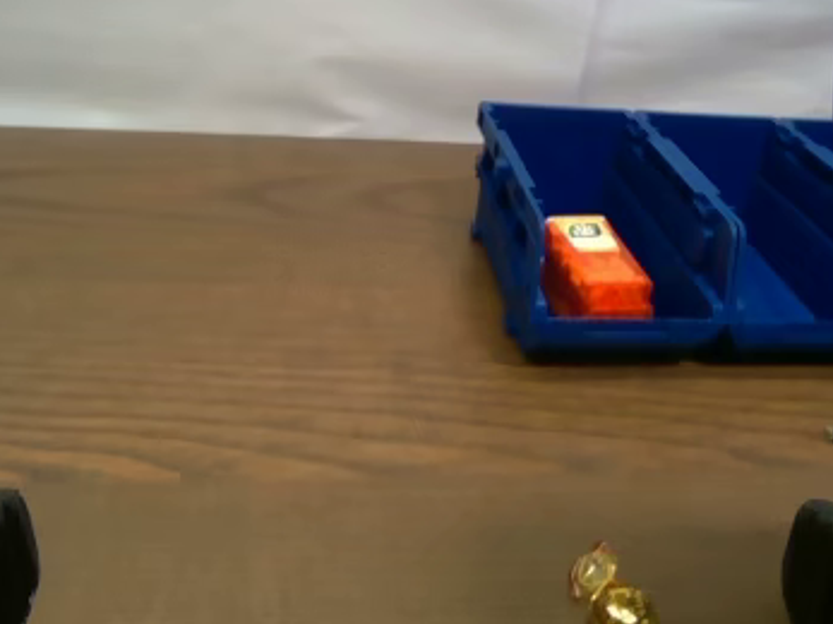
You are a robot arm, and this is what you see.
In the gripper's own frame, what is the left/right and up/down move toward the gold-wrapped candy at <615, 613>? Answer in a sentence.
Getting the TCP in line with the gold-wrapped candy at <615, 613> takes 0.068 meters to the right and 0.153 meters down.
What is the forward (approach-axis) distance from the jaw tips to the gold-wrapped candy at <615, 613>? Answer in a sentence.
Looking down the gripper's axis, the fingertips are behind the gold-wrapped candy at <615, 613> by 0.117 meters.
